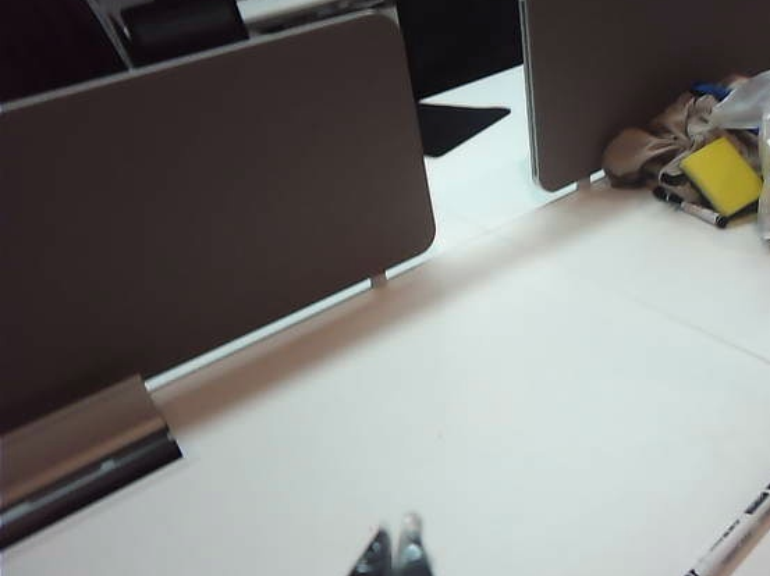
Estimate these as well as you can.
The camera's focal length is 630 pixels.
Question: Exceeds 11 centimeters in width: the yellow sponge at pixel x=721, y=176? (Y/N)
Answer: N

Question: What is the real-world size of the yellow sponge at pixel x=721, y=176 at its longest? (Unit: cm) Roughly is fine.
Answer: 10

